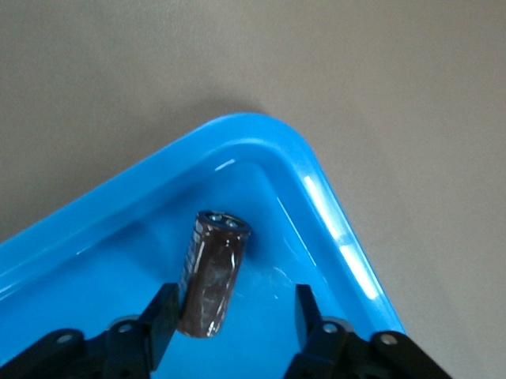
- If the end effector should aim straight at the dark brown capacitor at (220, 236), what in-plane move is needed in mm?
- 7 millimetres to the left and 43 millimetres up to line up with the dark brown capacitor at (220, 236).
